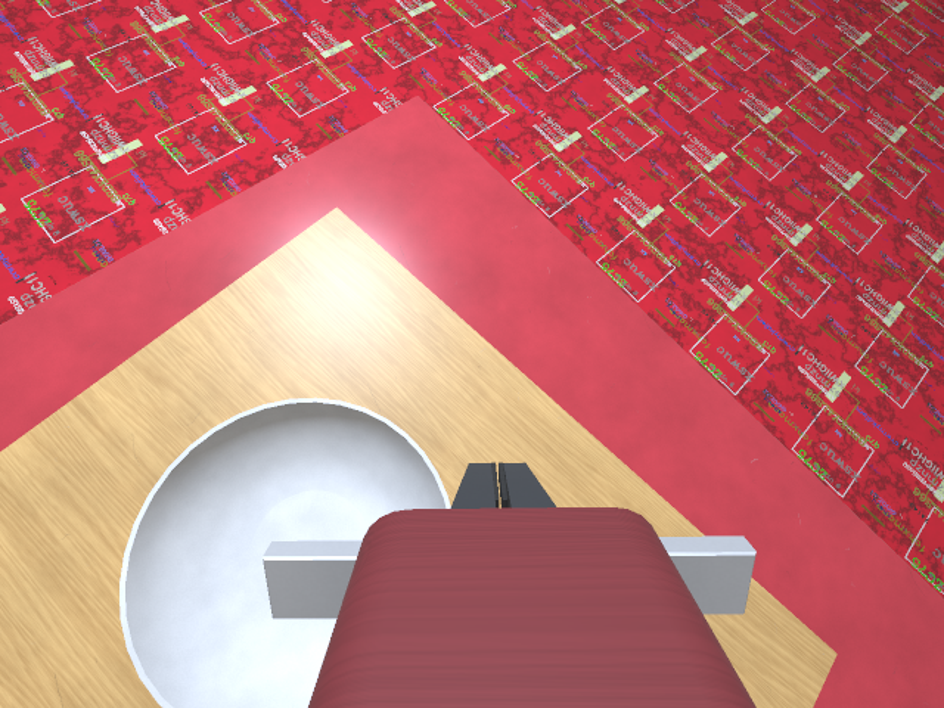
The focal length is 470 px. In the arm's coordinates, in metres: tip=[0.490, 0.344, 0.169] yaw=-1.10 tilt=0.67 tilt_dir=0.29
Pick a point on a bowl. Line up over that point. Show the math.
Bowl: at (226, 531)
Spot straight below the gripper: (449, 501)
Offset right in the image ≈ -0.146 m
Offset up in the image ≈ -0.016 m
Image right, in the arm's axes = (cos(yaw), sin(yaw)) = (cos(-1.10), sin(-1.10)) = (0.454, -0.891)
Image up, in the arm's axes = (-sin(yaw), cos(yaw)) = (0.891, 0.454)
Move = offset right × image right + offset up × image up = -0.146 × (0.454, -0.891) + (-0.016) × (0.891, 0.454) = (-0.081, 0.123) m
Goal = tip + move = (0.490, 0.344) + (-0.081, 0.123) = (0.409, 0.467) m
Distance to move = √((-0.081)² + 0.123²) = 0.147 m
Lined up before the move (within 0.02 m)? 0.147 ≥ 0.02, so no
